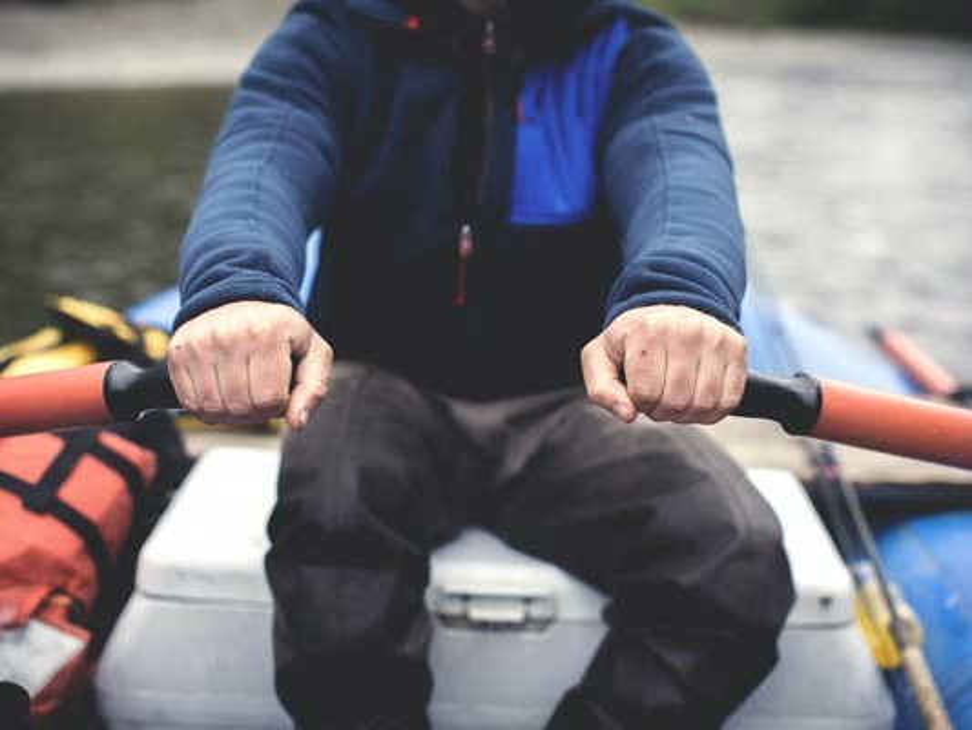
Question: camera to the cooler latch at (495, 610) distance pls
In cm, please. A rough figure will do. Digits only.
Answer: 146

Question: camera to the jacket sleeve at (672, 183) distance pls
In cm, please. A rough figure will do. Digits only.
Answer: 142

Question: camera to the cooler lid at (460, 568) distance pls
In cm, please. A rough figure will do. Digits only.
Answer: 147

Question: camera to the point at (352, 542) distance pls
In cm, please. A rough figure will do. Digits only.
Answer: 135

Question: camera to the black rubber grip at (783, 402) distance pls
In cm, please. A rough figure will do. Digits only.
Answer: 125

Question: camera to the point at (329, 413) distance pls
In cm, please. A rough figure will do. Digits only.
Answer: 145

